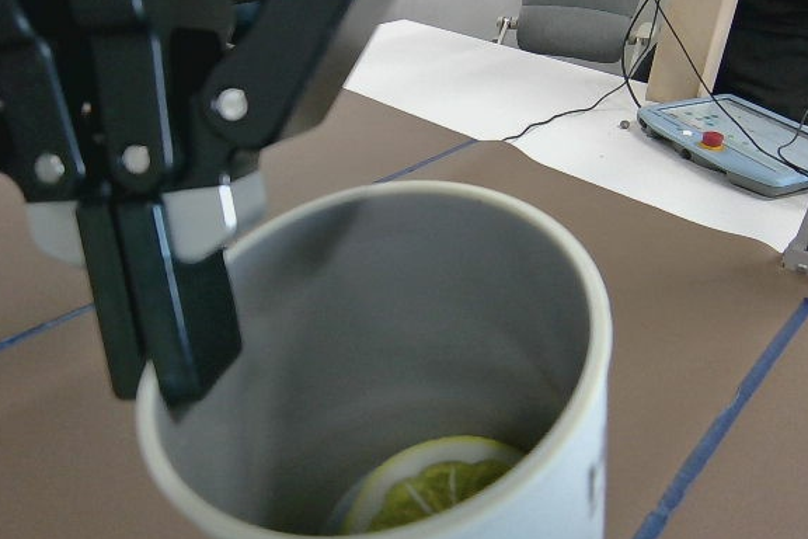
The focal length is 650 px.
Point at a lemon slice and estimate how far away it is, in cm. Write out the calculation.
Location: (429, 477)
Edges: (349, 508), (510, 447)
Apparent span = √((510 - 349)² + (508 - 447)²) = 172 px
Physical span ≈ 4.6 cm
Distance = focal length × physical span / apparent span = 650 × 4.6 / 172 = 17.4 cm
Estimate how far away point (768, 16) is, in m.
1.35
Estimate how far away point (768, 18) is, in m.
1.35
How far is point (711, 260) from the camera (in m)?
0.59
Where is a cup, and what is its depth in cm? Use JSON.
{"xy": [414, 312], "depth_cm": 17.1}
